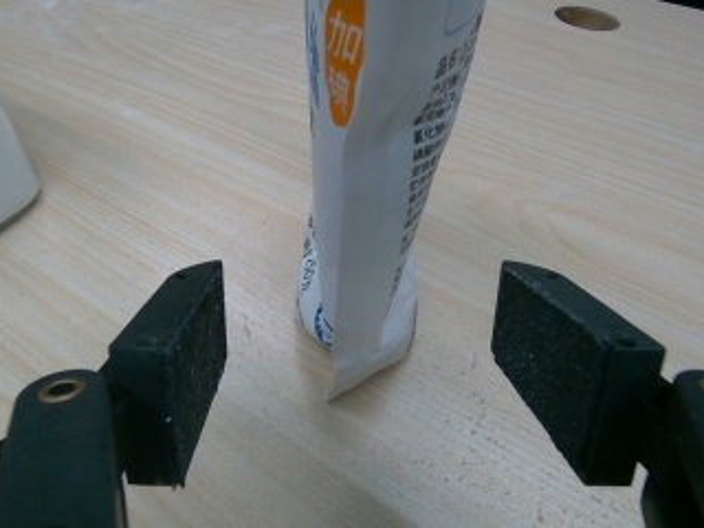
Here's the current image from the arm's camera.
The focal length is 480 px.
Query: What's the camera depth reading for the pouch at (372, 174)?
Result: 0.08 m
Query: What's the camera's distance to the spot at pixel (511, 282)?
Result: 0.09 m
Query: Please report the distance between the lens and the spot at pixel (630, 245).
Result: 0.21 m
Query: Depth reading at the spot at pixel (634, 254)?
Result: 0.21 m
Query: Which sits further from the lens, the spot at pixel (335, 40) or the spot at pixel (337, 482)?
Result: The spot at pixel (337, 482)
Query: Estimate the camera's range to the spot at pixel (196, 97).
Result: 0.26 m
